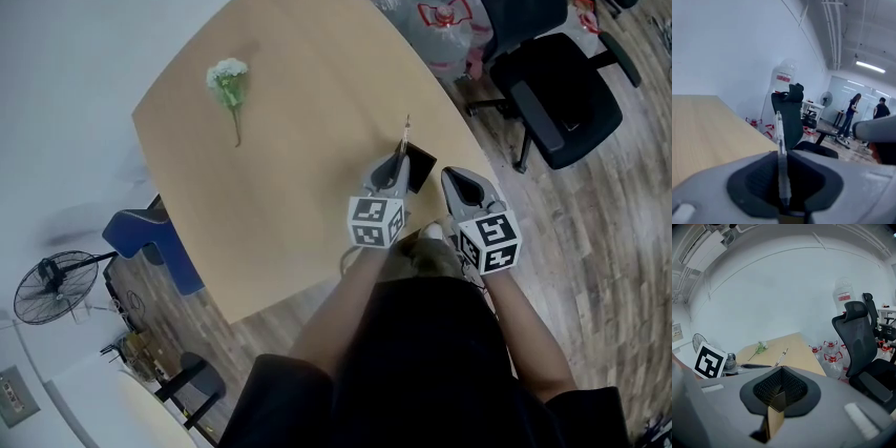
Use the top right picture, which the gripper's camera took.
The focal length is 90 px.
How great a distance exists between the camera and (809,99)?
3152 millimetres

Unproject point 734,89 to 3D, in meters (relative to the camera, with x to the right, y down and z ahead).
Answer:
(-0.503, -0.227, 0.811)

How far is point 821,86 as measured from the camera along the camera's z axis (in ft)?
13.147

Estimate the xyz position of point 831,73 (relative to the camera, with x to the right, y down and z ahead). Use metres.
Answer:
(2.549, -2.031, 4.256)

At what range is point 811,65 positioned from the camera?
222.5 centimetres

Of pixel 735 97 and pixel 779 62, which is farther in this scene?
pixel 779 62

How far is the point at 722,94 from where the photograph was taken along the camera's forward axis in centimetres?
72.0

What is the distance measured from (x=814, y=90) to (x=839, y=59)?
1.676 meters

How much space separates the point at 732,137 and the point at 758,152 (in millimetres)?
115

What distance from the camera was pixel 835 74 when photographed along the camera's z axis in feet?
13.628

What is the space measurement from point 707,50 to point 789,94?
30.70 inches

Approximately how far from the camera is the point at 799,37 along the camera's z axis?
4.352 feet

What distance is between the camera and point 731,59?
0.654m

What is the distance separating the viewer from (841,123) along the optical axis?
13.382ft

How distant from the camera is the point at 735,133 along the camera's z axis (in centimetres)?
32.4

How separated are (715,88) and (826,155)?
1233mm

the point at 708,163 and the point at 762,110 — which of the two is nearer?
the point at 708,163

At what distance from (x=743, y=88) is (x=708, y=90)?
1.203ft

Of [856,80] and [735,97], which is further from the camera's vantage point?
[856,80]

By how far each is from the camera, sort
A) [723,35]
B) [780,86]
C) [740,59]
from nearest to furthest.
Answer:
[723,35] → [740,59] → [780,86]

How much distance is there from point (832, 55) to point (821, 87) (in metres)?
1.662

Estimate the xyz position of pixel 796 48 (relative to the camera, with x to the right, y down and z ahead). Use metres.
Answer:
(0.236, -1.149, 1.388)

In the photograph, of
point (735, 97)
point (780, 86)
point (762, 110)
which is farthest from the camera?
point (762, 110)
